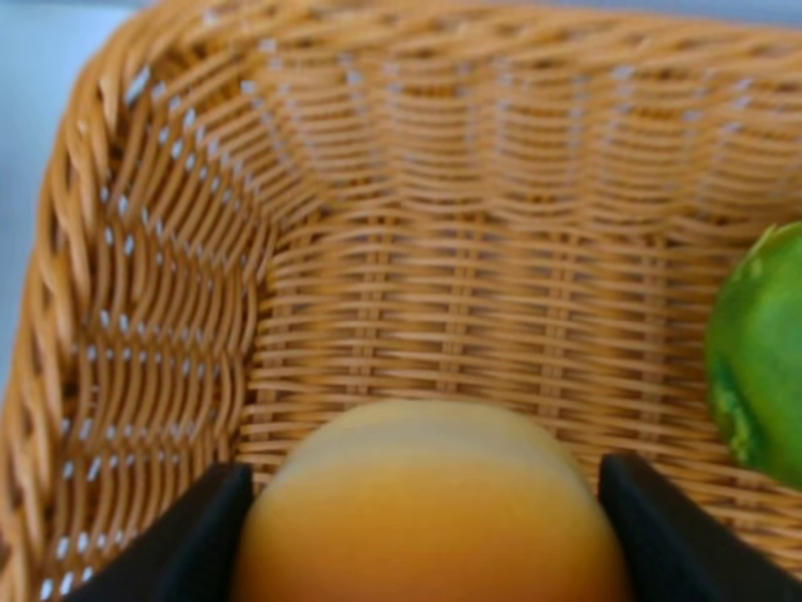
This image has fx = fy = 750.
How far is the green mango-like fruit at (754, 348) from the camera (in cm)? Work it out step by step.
Real span ≈ 4.8 cm
Edge pixels: (754, 245), (754, 469)
Span in the image = 469 - 245 = 224 px
Distance from the camera = focal length · real span / span in the image = 750 · 4.8 / 224 = 16.1 cm
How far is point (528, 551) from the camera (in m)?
0.096
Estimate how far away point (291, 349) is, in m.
0.204
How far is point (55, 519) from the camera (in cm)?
15.0
